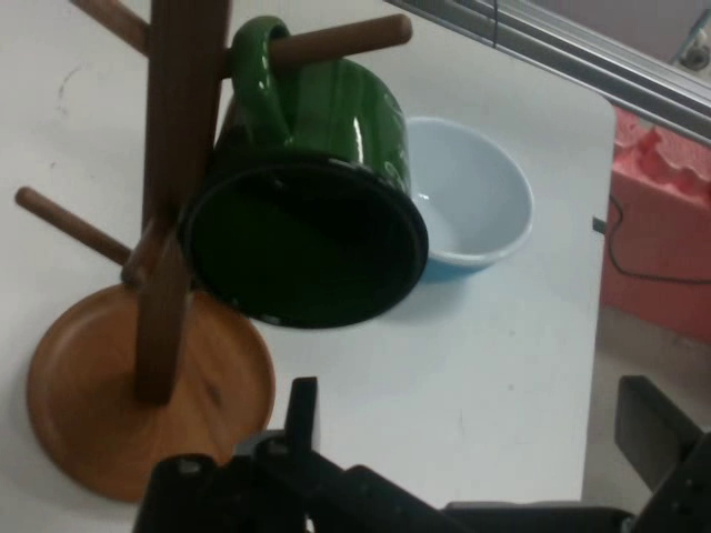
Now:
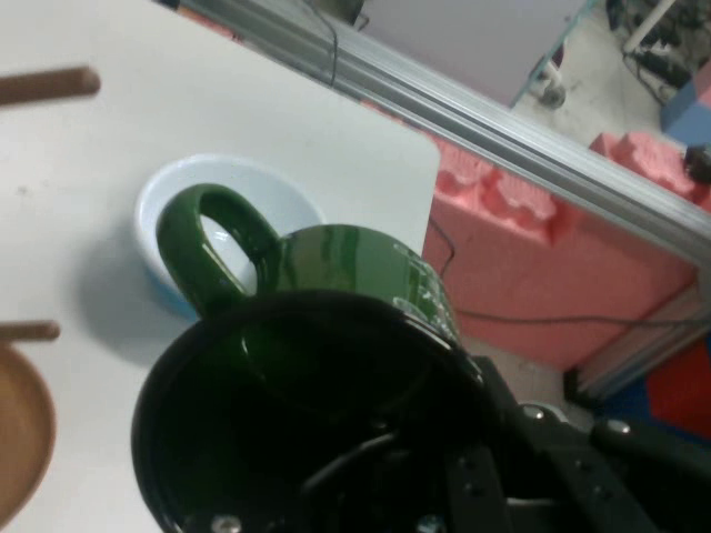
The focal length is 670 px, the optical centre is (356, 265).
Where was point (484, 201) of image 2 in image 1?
[642, 166]
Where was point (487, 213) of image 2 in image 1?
[645, 178]
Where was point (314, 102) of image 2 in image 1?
[488, 65]
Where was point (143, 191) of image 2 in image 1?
hidden
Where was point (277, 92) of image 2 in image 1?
[452, 57]
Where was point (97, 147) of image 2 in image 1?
hidden
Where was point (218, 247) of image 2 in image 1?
[415, 203]
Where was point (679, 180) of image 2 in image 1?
out of view
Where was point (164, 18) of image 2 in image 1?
out of view
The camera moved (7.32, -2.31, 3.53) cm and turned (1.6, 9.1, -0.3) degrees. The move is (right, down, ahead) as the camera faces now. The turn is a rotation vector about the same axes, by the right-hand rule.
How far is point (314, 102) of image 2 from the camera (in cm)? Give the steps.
In image 1: (488, 65)
Lens distortion: small
Without the rotation = (488, 65) rotated by (-1.6, -9.1, 0.3) degrees = (380, 89)
Shift in x = 380 − 314 = 66 px
Pixels from centre = 380 − 356 = 24 px
Depth = (focal length × move right − pixels from centre × move ahead) / shift = (670 × 7.32 − 24 × 3.53) / 66 = (4904.4 − 84.72) / 66 = 4819.68 / 66 = 73.0 cm
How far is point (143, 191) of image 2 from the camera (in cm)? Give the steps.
In image 1: hidden, so can't triangulate
Estimated depth ≈ 48.6 cm
